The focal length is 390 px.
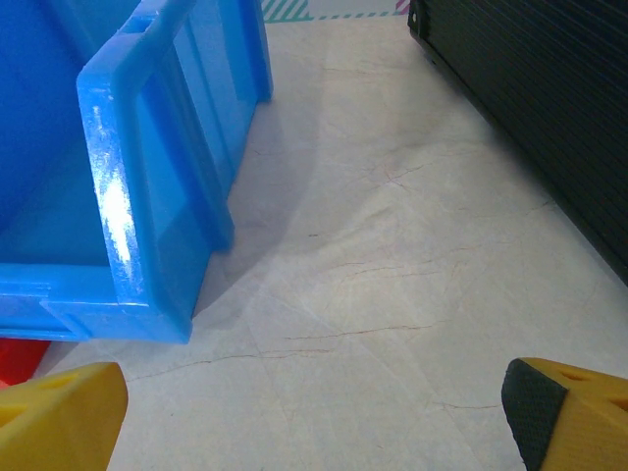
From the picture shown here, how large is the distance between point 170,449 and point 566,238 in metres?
0.20

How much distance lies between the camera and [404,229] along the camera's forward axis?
0.20 metres

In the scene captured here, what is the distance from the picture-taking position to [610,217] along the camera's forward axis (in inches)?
6.25

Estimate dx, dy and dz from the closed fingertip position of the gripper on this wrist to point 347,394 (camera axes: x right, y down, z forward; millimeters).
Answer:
(14, 28, 60)

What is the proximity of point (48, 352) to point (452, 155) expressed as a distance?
238mm

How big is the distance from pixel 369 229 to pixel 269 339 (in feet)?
0.25

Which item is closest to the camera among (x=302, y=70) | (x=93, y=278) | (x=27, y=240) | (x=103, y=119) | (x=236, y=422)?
(x=103, y=119)

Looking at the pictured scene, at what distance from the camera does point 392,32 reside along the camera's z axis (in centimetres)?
33.8

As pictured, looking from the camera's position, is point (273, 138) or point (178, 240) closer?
point (178, 240)

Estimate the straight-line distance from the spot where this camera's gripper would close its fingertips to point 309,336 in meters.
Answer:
0.08

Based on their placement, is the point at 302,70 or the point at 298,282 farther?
the point at 302,70

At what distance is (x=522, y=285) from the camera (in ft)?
0.58

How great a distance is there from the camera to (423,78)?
288 millimetres

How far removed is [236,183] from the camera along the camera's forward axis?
0.23 m

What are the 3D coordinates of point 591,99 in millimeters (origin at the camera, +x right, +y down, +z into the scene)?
(114, -56, 155)

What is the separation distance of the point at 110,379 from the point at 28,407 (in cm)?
1.9

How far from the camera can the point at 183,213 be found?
6.45 inches

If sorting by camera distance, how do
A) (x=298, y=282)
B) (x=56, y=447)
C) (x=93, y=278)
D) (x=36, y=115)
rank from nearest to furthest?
(x=56, y=447), (x=93, y=278), (x=298, y=282), (x=36, y=115)

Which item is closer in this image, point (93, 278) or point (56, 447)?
point (56, 447)

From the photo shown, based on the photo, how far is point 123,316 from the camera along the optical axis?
13.0 cm

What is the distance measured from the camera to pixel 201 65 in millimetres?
168

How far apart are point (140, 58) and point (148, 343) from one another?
12.1 centimetres

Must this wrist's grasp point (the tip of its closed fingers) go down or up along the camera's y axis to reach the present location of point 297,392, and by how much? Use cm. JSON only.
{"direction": "down", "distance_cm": 2.8}

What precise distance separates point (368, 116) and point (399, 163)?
2.06 inches

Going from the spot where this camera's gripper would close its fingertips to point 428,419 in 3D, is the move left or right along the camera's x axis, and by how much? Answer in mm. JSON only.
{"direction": "right", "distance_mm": 43}

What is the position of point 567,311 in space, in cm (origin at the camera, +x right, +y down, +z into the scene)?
(11.2, 3.3, 16.6)

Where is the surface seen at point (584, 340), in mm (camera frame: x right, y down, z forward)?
(113, 43, 158)
